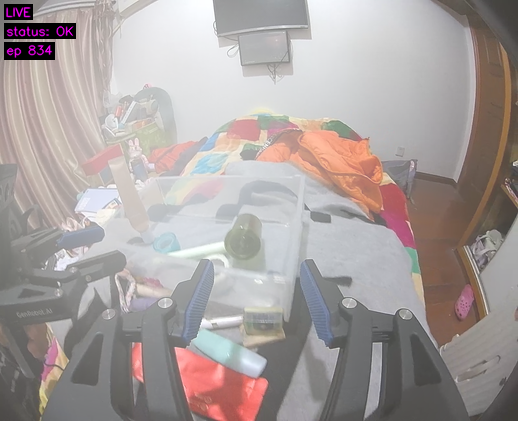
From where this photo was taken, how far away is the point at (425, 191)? 54 inches
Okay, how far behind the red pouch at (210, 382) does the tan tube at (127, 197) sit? 5 inches
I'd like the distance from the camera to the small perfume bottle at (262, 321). 6 inches
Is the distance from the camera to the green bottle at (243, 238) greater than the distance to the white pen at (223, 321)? Yes
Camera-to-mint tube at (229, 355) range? 6 inches
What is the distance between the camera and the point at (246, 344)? 6 inches
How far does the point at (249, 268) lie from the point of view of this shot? 9 inches
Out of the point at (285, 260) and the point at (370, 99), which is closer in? The point at (285, 260)
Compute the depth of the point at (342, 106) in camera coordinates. 55 inches
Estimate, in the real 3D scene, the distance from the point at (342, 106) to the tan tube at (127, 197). 67 inches
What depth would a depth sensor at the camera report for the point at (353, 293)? 7 inches
